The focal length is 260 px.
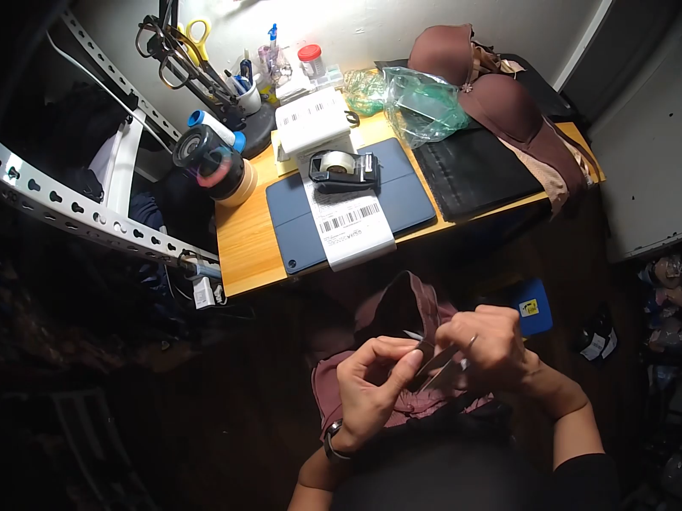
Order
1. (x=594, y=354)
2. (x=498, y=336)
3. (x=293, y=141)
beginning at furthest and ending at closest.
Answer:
1. (x=594, y=354)
2. (x=293, y=141)
3. (x=498, y=336)

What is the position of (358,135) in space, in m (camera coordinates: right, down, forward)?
(0.026, -0.215, 0.433)

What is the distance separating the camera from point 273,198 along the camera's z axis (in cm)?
42.5

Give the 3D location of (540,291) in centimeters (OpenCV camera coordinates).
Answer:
(48.7, 8.9, 50.3)

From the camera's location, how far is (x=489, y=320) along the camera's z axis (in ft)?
0.612

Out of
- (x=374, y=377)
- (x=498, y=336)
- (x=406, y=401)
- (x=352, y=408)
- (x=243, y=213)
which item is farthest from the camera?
(x=243, y=213)

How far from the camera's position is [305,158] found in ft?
1.348

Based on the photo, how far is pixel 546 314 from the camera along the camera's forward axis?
48.2 cm

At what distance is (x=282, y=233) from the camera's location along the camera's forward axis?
0.408 metres

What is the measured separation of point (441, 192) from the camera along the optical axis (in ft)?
1.201

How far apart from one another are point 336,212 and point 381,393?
0.873ft

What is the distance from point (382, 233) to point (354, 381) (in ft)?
0.715

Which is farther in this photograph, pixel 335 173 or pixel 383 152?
pixel 383 152

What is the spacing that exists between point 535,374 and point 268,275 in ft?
1.257

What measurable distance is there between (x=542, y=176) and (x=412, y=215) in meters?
0.256

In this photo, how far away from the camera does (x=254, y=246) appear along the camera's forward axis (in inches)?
16.45

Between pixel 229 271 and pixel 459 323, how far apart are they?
36.7 cm

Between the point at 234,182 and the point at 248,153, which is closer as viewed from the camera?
the point at 234,182

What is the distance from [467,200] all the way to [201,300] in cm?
46.8

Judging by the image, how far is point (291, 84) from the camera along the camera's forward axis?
1.360ft

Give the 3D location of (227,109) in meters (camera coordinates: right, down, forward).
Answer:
(-0.215, -0.261, 0.391)

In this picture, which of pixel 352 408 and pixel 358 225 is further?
pixel 358 225

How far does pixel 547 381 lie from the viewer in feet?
0.612
